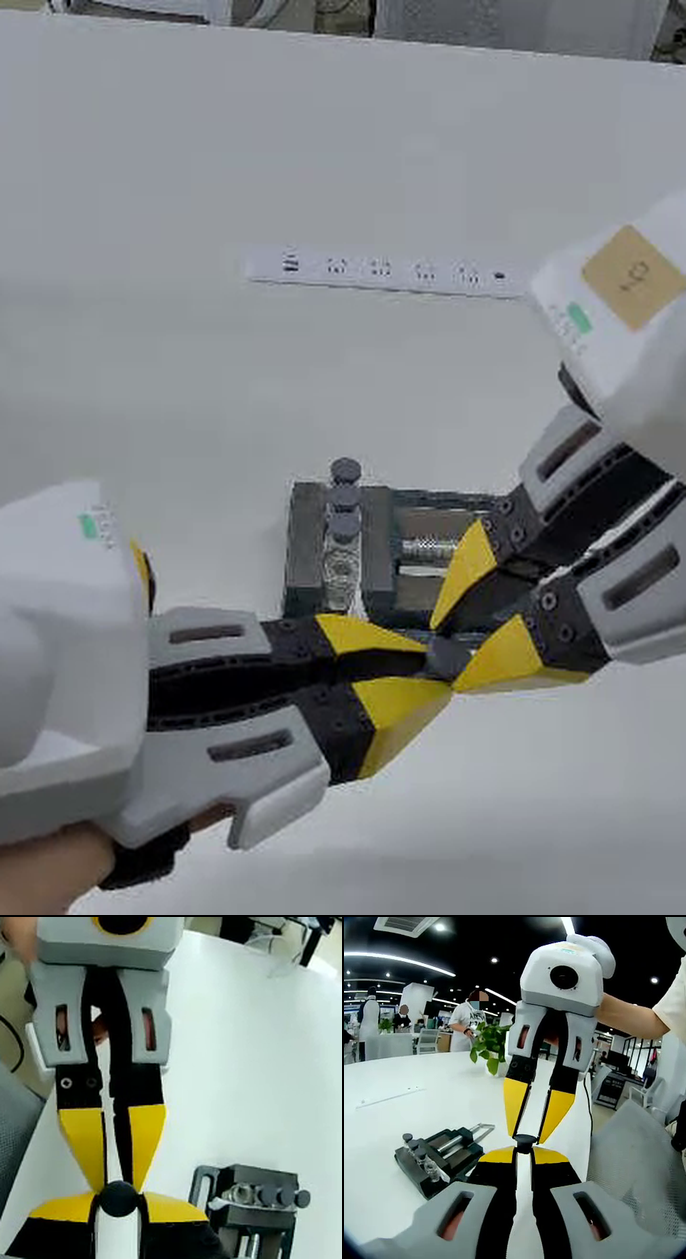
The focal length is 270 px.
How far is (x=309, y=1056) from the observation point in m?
0.415

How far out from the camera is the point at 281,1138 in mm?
329

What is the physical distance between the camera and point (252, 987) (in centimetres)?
47.5

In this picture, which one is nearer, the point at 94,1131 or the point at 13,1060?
the point at 94,1131

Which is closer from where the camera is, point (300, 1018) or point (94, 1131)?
point (94, 1131)

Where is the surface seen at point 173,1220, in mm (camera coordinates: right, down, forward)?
(3, 46, 87)

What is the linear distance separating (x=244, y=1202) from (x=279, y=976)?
480mm

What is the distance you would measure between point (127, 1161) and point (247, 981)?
458 mm

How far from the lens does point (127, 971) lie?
0.146 m

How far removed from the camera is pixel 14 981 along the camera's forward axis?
1372mm

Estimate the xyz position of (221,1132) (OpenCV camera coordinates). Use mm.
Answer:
(62, 53, 318)

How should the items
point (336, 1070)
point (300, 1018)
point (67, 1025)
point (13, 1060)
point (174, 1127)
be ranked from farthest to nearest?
point (13, 1060) > point (300, 1018) > point (336, 1070) > point (174, 1127) > point (67, 1025)

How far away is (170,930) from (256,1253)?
278mm

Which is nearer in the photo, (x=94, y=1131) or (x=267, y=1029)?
(x=94, y=1131)

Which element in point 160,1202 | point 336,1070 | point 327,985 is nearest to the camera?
point 160,1202

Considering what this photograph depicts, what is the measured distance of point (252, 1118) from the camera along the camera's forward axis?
0.336 metres

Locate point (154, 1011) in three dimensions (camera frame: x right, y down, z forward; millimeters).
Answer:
(-9, -43, 149)

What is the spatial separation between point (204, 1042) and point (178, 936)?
263mm

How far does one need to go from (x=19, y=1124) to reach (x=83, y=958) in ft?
0.757

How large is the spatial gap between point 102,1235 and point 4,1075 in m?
0.196

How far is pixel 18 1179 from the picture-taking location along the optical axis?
0.243 m

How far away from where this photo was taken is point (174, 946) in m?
0.130

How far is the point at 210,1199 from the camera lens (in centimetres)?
27.0
